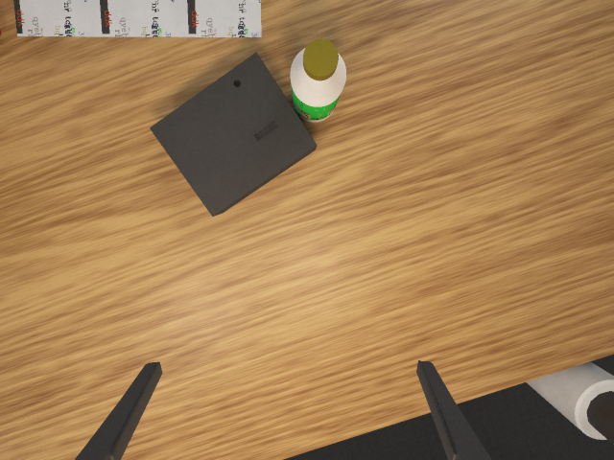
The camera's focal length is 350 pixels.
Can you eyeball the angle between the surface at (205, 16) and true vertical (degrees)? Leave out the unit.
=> 90
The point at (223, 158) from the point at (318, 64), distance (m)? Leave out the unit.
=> 0.16
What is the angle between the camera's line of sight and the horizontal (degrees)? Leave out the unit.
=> 83
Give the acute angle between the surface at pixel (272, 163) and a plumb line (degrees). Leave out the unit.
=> 90
